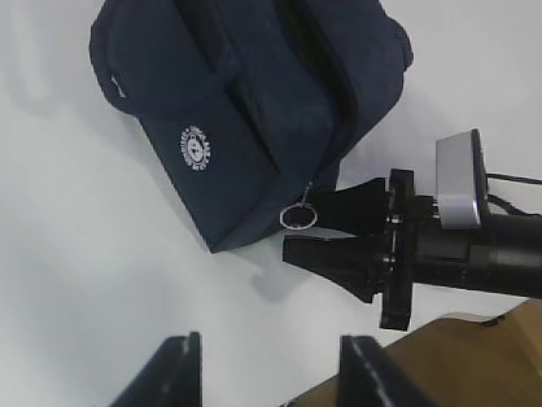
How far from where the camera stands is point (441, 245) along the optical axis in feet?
1.275

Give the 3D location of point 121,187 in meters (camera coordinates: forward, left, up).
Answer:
(0.522, 0.123, 0.013)

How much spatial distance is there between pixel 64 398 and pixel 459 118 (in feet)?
1.591

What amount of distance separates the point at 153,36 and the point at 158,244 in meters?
0.164

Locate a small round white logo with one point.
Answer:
(196, 145)

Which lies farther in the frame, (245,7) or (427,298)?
(427,298)

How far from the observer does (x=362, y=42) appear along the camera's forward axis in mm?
401

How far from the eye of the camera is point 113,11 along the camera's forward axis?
464mm

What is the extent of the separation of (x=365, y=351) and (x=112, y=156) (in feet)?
1.491

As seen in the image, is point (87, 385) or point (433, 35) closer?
point (87, 385)

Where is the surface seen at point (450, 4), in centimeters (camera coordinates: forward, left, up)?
(77.4, -21.4, 23.7)

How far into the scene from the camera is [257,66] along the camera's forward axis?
387 mm

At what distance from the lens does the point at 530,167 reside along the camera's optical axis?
0.695m

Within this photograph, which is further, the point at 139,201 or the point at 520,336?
the point at 520,336

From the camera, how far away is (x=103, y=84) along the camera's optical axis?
0.488 m

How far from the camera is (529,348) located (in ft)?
5.745

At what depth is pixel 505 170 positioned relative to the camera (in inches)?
26.78

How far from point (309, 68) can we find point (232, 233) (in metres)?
0.141
